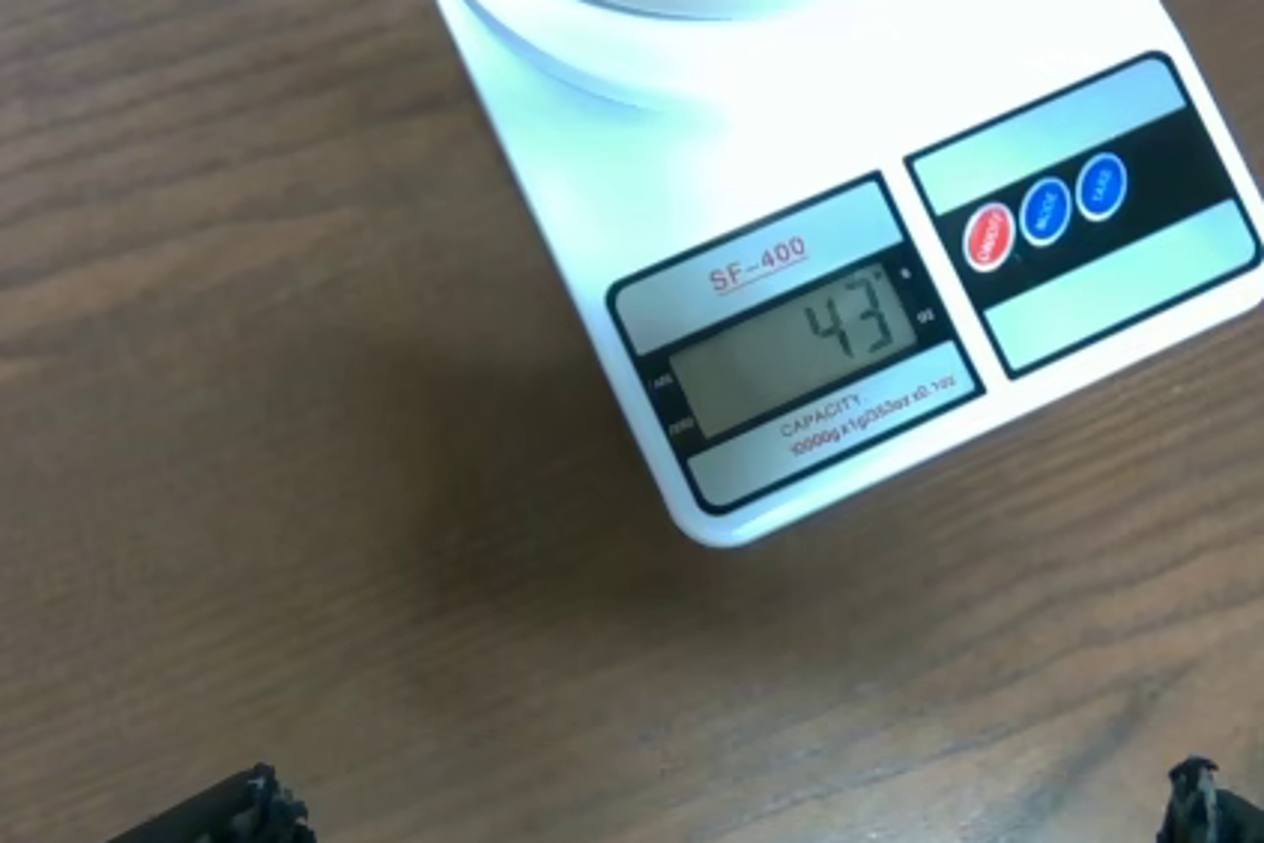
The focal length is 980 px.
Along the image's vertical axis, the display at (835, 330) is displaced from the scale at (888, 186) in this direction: down.
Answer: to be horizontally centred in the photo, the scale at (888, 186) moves left.
